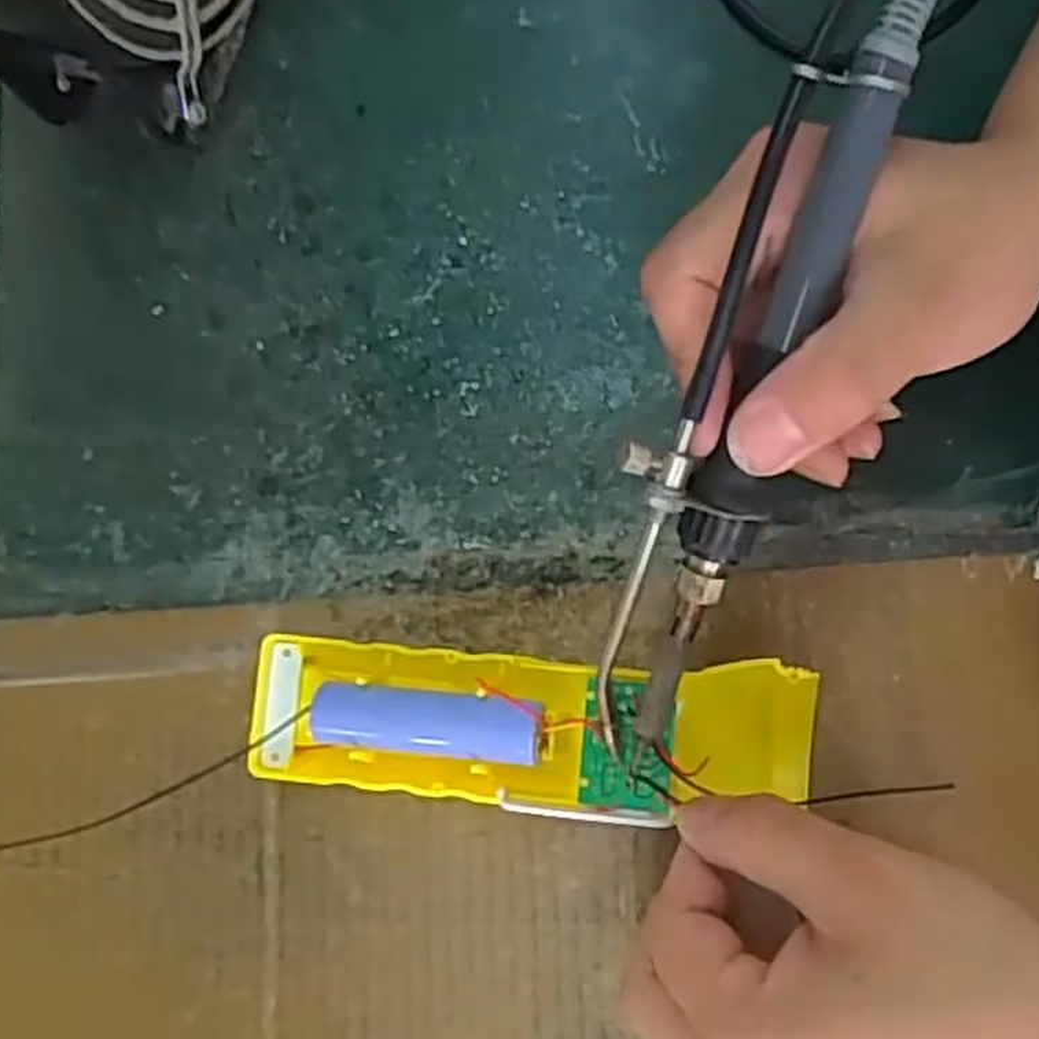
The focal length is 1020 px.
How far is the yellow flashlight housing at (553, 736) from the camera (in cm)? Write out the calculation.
Endpoints: (247, 718), (812, 747)
Actual size ≈ 15.7 cm
Size in pixels = sqrt((812 - 247)^2 + (747 - 718)^2) = 566 px
Depth = focal length * actual size / size in pixels = 1020 * 15.7 / 566 = 28.3 cm
